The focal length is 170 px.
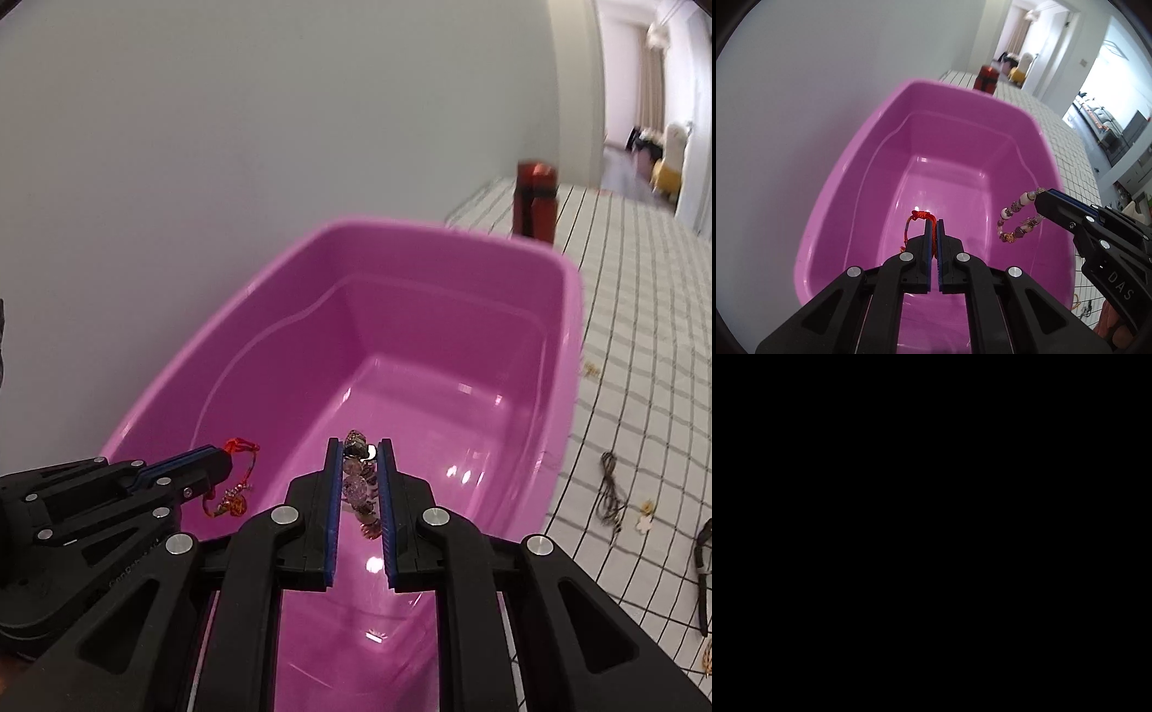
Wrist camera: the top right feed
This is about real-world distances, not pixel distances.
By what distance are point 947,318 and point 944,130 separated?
356 millimetres

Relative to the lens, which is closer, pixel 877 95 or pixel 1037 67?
pixel 877 95

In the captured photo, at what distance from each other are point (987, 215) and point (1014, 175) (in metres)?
0.104

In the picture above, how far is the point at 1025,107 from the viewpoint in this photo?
0.696 metres

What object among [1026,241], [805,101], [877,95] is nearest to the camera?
[805,101]

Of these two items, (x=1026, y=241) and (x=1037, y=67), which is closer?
(x=1026, y=241)

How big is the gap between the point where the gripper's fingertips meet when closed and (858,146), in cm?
10.4

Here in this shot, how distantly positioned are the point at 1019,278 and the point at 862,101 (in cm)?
30.2

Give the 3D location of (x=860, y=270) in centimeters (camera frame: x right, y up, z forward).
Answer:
(-3.4, -4.1, 6.5)

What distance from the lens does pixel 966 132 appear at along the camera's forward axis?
1.051 ft

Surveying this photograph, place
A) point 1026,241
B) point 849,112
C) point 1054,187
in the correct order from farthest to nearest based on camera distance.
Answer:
point 849,112 → point 1026,241 → point 1054,187

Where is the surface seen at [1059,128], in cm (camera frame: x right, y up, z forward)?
(66.8, 28.7, 67.5)

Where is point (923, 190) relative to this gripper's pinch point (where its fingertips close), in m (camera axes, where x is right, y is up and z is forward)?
(-0.023, 0.018, 0.213)

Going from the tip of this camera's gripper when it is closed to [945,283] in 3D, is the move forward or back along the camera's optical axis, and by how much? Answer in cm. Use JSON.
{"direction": "back", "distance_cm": 6.5}

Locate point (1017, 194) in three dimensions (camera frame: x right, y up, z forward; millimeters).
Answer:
(140, -20, 257)

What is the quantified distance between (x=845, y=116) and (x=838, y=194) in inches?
5.93

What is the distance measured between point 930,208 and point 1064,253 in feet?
0.815

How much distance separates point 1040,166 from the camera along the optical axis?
0.685 ft

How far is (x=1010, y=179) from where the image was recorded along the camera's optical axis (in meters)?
0.291

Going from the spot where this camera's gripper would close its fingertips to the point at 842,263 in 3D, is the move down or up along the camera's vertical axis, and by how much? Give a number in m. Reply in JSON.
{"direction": "down", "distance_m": 0.049}

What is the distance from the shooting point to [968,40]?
3.274 feet

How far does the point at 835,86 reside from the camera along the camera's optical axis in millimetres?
164

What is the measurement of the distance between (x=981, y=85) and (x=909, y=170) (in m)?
0.347

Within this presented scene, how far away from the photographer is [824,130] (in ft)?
0.597

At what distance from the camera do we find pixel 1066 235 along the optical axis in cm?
13.0

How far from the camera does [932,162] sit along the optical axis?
38.6 centimetres

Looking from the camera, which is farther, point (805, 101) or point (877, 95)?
point (877, 95)
